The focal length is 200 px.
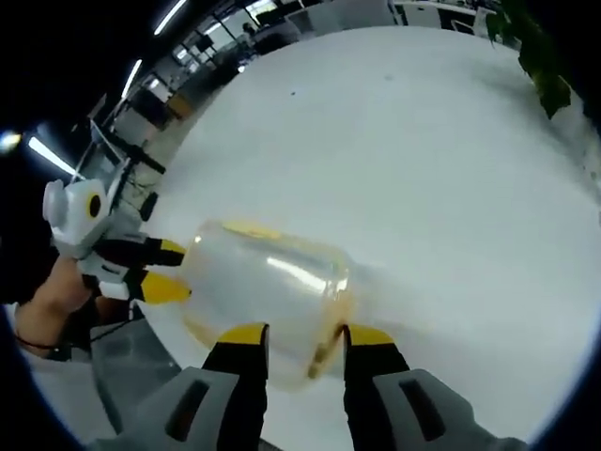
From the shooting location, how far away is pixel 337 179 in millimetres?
236

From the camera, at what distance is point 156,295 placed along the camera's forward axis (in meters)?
0.137

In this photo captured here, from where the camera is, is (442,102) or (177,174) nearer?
(442,102)

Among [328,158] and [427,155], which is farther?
[328,158]

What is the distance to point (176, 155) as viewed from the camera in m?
0.574

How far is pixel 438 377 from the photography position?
0.113 m

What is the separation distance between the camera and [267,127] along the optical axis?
353 mm

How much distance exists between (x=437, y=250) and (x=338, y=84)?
367 mm

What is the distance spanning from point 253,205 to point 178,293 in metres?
0.167

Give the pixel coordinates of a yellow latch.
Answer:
[324, 352]

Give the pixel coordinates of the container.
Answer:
(263, 281)

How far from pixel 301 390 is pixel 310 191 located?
23.4 centimetres

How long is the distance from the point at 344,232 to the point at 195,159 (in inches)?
18.14

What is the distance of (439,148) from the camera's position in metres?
0.190

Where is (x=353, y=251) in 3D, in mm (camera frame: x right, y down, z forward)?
(50, 20, 196)

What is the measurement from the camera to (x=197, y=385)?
0.045 m

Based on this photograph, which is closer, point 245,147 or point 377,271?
point 377,271

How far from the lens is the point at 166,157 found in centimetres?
270.1

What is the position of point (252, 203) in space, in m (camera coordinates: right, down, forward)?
(-0.075, -0.041, 0.285)
